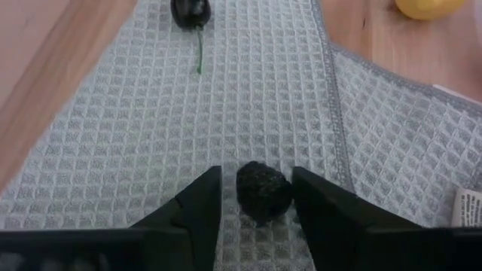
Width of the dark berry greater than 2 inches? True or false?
False

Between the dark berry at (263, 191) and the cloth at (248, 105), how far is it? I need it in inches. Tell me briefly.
About 2.0 inches, straight-line.

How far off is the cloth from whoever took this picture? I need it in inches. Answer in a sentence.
I'd estimate 5.2 inches.

